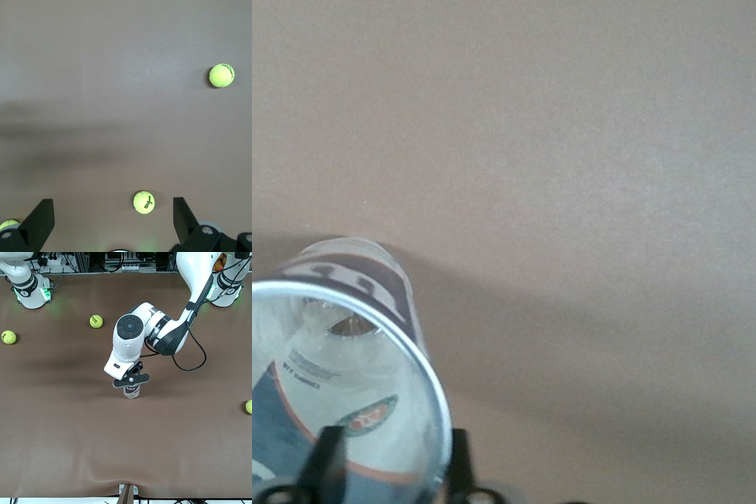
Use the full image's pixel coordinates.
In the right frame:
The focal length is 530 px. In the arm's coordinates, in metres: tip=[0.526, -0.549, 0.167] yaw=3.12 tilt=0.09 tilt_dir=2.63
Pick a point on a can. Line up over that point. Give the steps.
Can: pixel (293, 411)
Spot straight below the gripper: (393, 479)
Offset right in the image ~ -0.039 m
Offset up in the image ~ 0.004 m
Image right, in the arm's axes = (cos(yaw), sin(yaw)) = (cos(3.12), sin(3.12)) = (-1.000, 0.022)
Image up, in the arm's axes = (-sin(yaw), cos(yaw)) = (-0.022, -1.000)
Move = offset right * image right + offset up * image up = -0.039 * (-1.000, 0.022) + 0.004 * (-0.022, -1.000) = (0.039, -0.005) m
Target = tip + move = (0.526, -0.549) + (0.039, -0.005) = (0.565, -0.554) m
Length of the move = sqrt(0.039**2 + (-0.005)**2) = 0.039 m
Lined up before the move (within 0.02 m)? 0.039 >= 0.02, so no
